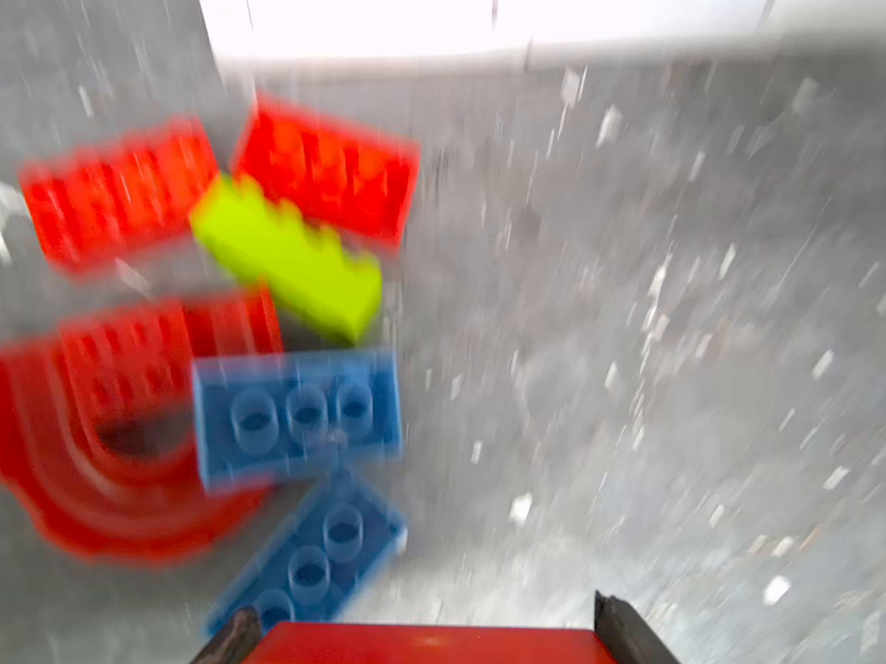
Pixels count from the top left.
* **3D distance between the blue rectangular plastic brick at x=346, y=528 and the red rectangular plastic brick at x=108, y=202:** 0.135 m
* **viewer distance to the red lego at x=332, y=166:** 0.180 m
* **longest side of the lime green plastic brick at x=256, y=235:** 0.068 m
